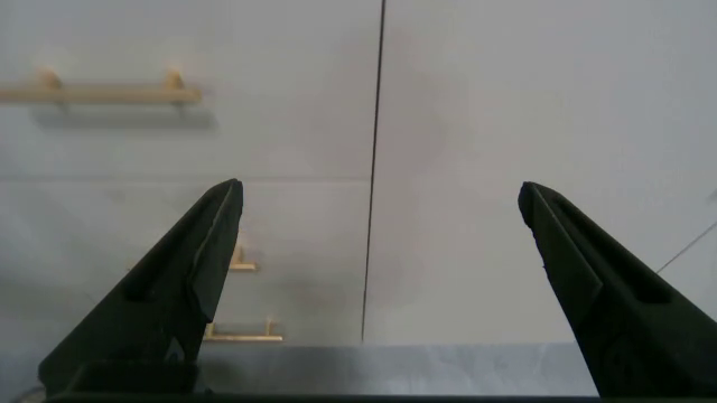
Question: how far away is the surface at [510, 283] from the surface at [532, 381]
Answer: 35.9 cm

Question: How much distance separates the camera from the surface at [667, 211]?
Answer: 38.8 cm

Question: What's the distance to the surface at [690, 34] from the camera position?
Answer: 23.4 cm

